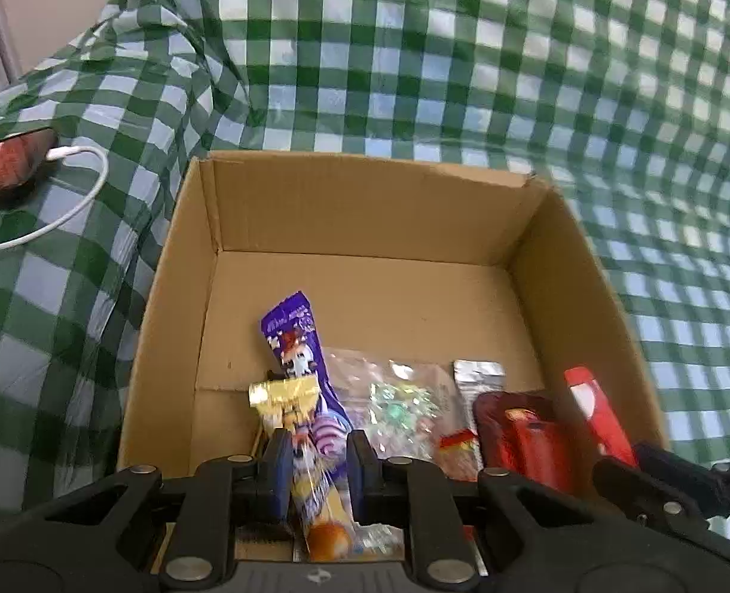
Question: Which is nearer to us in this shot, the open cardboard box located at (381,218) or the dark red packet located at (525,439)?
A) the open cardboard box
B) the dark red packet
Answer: B

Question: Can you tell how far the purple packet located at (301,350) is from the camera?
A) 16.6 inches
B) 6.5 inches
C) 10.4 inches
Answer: C

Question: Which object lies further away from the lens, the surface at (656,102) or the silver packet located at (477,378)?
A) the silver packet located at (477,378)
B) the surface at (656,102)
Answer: B

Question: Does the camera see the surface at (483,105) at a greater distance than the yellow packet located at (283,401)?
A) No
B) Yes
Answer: B

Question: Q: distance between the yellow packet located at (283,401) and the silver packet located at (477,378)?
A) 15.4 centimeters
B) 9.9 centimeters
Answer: A

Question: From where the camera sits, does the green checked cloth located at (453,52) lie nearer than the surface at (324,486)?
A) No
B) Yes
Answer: A

